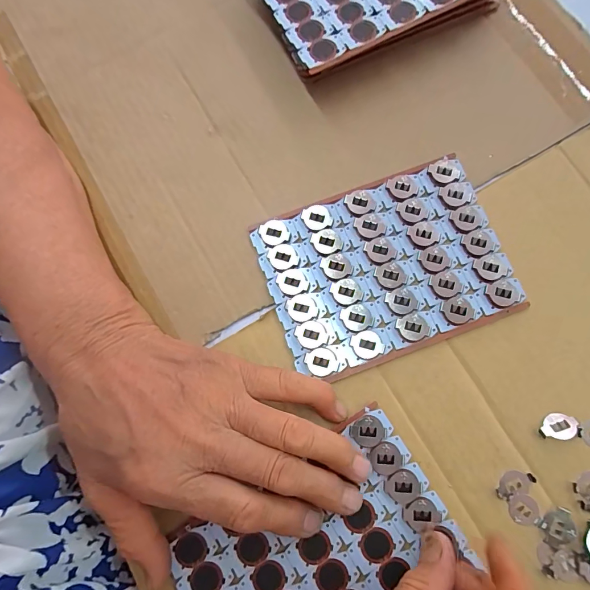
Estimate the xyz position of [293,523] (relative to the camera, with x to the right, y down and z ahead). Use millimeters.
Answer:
(0, 120, 193)

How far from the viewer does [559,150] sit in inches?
10.12

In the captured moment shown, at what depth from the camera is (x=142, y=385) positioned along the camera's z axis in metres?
0.20

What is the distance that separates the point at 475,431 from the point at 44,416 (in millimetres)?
249

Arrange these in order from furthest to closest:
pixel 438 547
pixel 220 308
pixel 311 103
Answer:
pixel 311 103 > pixel 220 308 > pixel 438 547

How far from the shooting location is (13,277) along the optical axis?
0.712ft

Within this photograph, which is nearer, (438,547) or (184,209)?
(438,547)

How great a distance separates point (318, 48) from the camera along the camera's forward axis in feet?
0.88

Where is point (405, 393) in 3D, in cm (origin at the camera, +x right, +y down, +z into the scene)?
(6.8, 6.0, 22.3)

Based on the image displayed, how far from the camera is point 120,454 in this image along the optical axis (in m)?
0.18

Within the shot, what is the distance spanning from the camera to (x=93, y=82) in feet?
1.04

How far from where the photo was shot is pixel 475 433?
21.1 cm

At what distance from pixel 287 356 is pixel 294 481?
0.08 m

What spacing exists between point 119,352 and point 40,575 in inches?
4.50

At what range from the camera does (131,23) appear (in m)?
0.33

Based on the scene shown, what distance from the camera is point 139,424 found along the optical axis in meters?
0.19

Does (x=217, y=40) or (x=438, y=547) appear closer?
(x=438, y=547)

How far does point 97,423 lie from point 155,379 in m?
0.03

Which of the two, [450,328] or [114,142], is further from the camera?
[114,142]

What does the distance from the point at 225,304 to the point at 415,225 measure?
13.4 centimetres

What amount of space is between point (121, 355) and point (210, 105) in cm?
19.4

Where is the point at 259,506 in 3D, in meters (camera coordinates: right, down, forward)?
(-0.016, 0.103, 0.181)

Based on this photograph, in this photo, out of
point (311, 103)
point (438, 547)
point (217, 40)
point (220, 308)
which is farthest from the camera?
point (217, 40)
